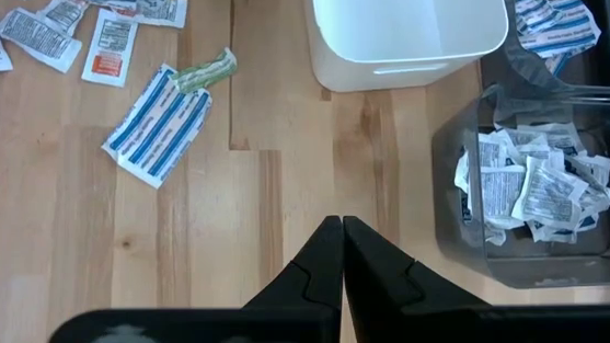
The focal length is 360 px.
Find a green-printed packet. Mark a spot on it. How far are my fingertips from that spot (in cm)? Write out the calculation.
Where the fingertips would meet: pixel (350, 235), depth ≈ 10.9 cm
Green-printed packet: pixel (199, 77), depth ≈ 29.8 cm
Ahead = object depth − fingertip depth = 29.8 − 10.9 = 18.9 cm
Right of the fingertips ≈ -10.8 cm
Down from the fingertips ≈ -10.0 cm
Distance = √(ahead² + right² + down²) = √(18.9² + (-10.8)² + (-10.0)²) = 24.0 cm
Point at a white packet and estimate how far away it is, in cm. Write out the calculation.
Location: (106, 66)
Edge pixels: (102, 83), (119, 18)
Size in the image = √((119 − 102)² + (83 − 18)²) = 67 px
Real size ≈ 5.7 cm
Distance = focal length × real size / size in the image = 360 × 5.7 / 67 = 30.6 cm
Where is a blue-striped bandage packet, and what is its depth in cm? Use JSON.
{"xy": [572, 37], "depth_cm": 32.4}
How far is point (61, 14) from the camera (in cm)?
28.7
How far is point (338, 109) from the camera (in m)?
0.31
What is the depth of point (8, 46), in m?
0.28
